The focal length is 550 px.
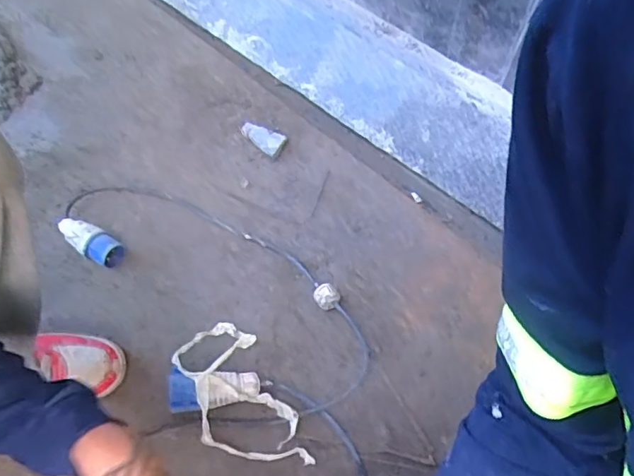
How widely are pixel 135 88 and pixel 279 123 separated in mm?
308

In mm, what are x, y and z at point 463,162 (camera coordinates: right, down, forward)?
(258, -132, 960)

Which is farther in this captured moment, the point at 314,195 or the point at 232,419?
the point at 314,195

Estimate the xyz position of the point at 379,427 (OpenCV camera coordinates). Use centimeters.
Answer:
(8.8, 26.8, 77.2)

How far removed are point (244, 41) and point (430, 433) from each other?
2.863 ft

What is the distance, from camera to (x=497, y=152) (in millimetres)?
927

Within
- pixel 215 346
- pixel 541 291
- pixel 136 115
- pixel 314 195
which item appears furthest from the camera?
pixel 136 115

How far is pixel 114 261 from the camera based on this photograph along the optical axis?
34.74 inches

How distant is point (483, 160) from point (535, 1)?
25.9 centimetres

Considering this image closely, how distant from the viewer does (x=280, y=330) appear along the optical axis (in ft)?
2.75

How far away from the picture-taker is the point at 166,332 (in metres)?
0.83

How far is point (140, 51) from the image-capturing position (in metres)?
1.18

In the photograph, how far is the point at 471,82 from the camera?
0.97 metres

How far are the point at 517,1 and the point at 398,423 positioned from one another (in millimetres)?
654

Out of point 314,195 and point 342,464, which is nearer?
point 342,464

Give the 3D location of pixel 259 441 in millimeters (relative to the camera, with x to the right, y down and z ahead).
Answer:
(-78, 275, 746)

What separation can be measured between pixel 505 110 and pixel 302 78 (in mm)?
405

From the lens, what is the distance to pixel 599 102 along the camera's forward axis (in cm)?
19.0

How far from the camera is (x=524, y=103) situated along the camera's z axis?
0.23 m

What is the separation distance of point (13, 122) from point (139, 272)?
1.461 feet

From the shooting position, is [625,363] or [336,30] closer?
[625,363]

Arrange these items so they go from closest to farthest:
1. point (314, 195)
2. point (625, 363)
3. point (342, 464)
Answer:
point (625, 363)
point (342, 464)
point (314, 195)

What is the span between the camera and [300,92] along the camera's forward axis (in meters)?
1.12
